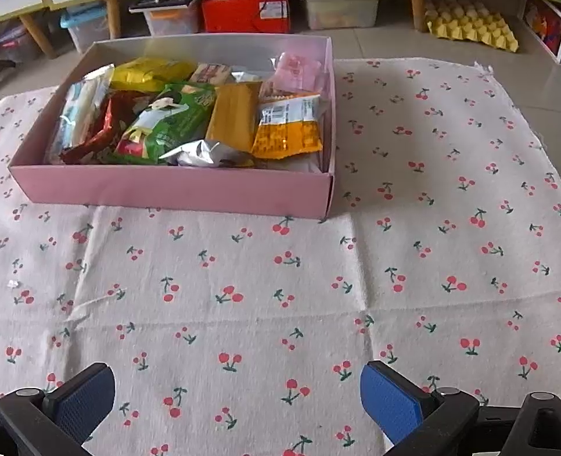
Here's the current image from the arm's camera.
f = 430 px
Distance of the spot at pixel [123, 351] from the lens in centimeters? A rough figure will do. 25 cm
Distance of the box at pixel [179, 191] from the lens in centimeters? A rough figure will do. 30 cm
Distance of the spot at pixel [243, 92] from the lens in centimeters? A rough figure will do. 33 cm
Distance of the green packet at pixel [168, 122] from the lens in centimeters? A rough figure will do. 31 cm
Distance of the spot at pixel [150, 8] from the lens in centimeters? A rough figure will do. 103 cm
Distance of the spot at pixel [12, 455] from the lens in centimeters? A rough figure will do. 7 cm
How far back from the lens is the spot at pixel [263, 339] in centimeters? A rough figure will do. 25 cm
